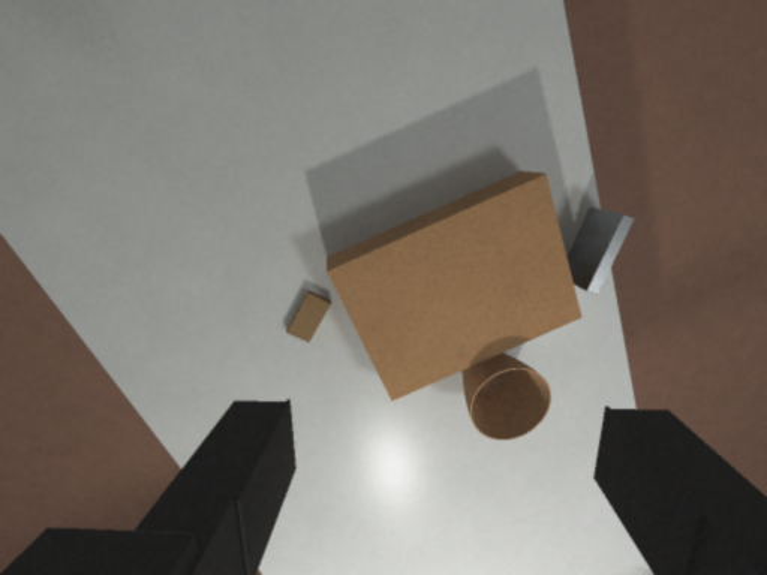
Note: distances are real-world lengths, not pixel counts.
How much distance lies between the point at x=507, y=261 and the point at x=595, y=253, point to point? ~0.10 m
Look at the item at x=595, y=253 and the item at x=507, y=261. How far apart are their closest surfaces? ~0.01 m
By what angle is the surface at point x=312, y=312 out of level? ~0°
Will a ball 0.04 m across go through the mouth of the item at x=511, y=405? yes
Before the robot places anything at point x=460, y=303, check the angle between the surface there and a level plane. ~0°
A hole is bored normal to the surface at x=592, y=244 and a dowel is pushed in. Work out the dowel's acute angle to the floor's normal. ~90°
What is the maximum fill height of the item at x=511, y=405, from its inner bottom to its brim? ~0.06 m
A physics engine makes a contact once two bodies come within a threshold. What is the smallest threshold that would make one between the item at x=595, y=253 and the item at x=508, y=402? ~0.10 m
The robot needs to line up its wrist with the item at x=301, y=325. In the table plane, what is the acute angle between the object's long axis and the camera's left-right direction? ~60°
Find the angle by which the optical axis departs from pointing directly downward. ~20°
